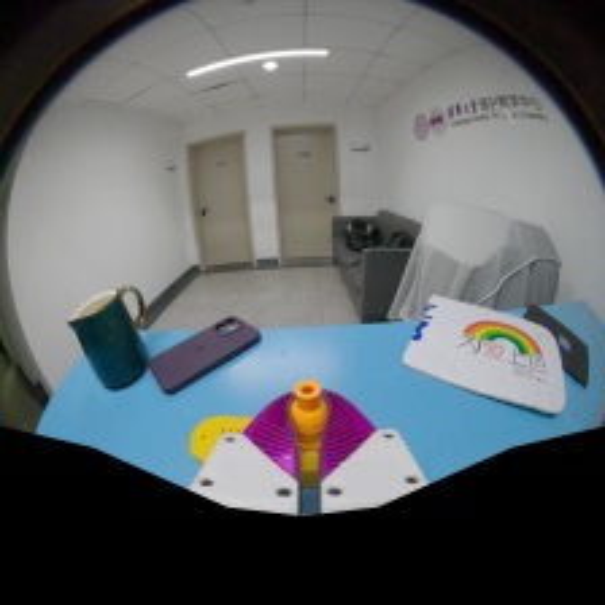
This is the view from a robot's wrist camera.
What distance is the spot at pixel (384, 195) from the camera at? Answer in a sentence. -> Along the camera's viewing axis, the spot at pixel (384, 195) is 2.957 meters out.
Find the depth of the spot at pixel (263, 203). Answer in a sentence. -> The range from the camera to the spot at pixel (263, 203) is 3.129 meters.
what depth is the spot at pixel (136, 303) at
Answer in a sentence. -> Seen from the camera, the spot at pixel (136, 303) lies at a depth of 2.035 meters.
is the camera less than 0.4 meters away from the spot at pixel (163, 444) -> Yes.
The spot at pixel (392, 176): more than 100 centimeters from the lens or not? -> Yes.
